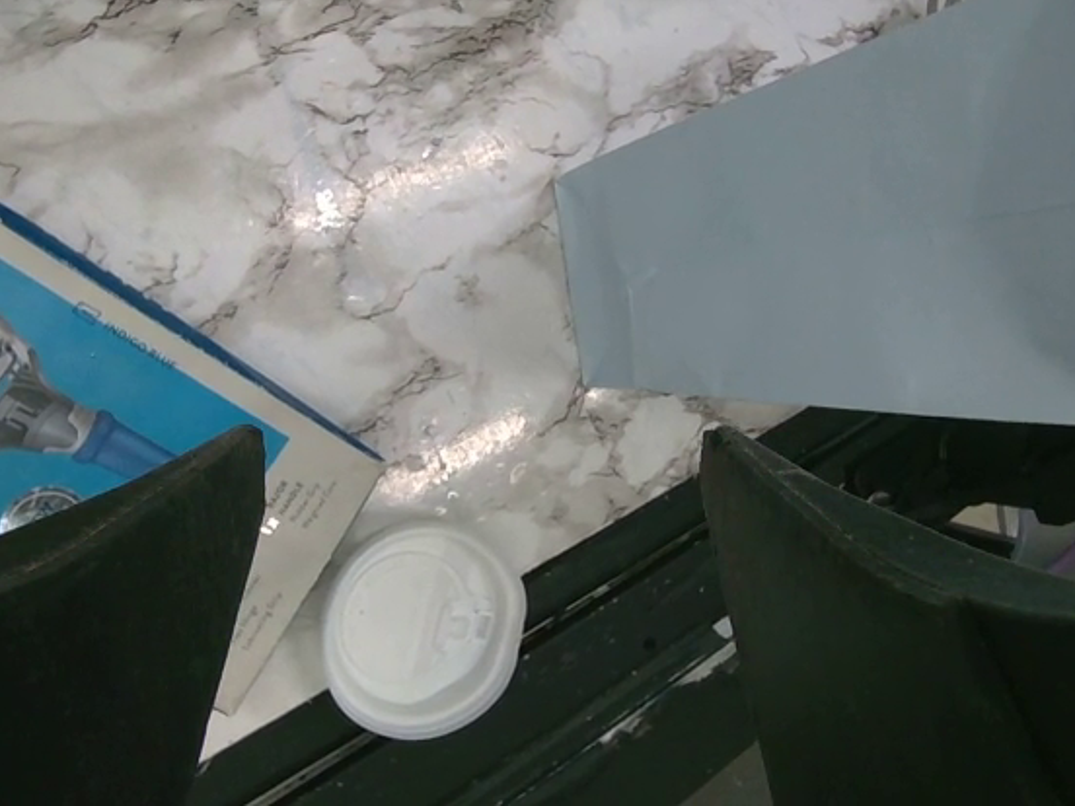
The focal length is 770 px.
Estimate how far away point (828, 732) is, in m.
0.09
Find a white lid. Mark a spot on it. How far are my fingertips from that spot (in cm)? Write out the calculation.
Where the fingertips would meet: pixel (482, 444), depth ~ 14.9 cm
White lid: pixel (425, 612), depth ~ 34.4 cm
Ahead = object depth - fingertip depth = 34.4 - 14.9 = 19.5 cm
Right of the fingertips ~ -3.4 cm
Down from the fingertips ~ 10.1 cm
Distance = sqrt(ahead**2 + right**2 + down**2) = sqrt(19.5**2 + (-3.4)**2 + 10.1**2) = 22.2 cm
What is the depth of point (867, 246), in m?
0.23
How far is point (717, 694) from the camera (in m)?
0.43
